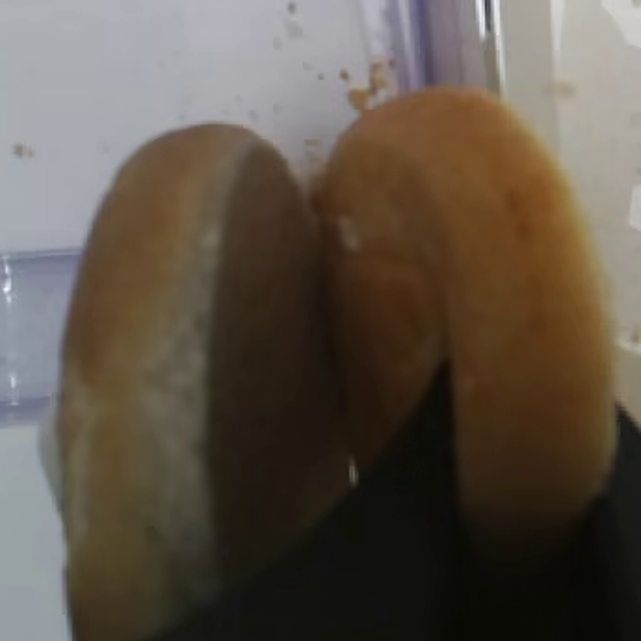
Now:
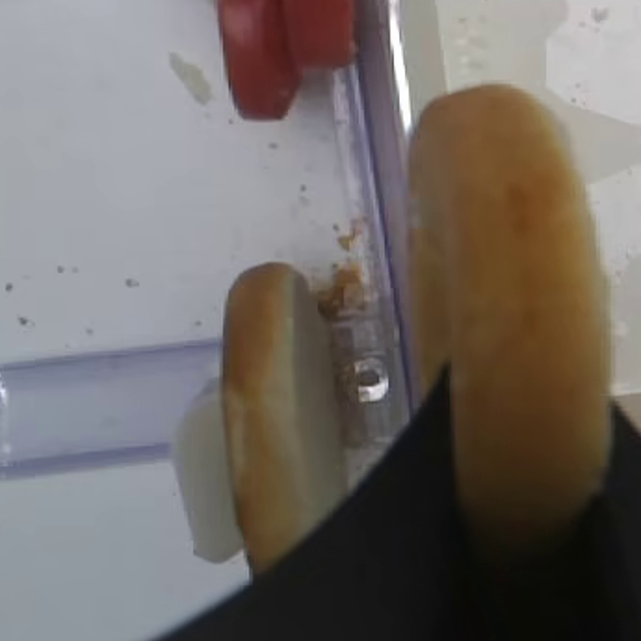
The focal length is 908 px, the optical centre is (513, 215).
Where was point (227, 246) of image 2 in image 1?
[173, 98]
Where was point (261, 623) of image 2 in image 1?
on the gripper
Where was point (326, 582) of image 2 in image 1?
on the gripper
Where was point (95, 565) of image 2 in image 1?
[3, 551]
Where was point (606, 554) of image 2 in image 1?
on the gripper
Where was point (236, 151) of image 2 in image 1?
out of view
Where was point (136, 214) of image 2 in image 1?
[26, 41]
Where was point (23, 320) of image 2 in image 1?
out of view
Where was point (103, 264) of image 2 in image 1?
out of view
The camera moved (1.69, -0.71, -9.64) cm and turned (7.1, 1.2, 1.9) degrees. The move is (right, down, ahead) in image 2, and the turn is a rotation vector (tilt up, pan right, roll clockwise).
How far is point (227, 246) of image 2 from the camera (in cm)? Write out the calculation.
Match in image 1: (173, 98)
Lens distortion: small
With the camera's turn undone = (173, 98) rotated by (-7.1, -1.2, -1.9) degrees = (152, 222)
Disparity in x = 152 - 227 = -75 px
Pixels from centre = 152 - 513 = -361 px
Depth = (focal length * move right - pixels from centre * move ahead) / disparity = (908 * 1.69 - (-361) * (-9.64)) / (-75) = (1534.52 - 3480.04) / (-75) = -1945.52 / (-75) = 25.9 cm
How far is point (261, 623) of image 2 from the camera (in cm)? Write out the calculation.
Match in image 1: it moves with the camera, so can't triangulate
Depth ≈ 6.1 cm
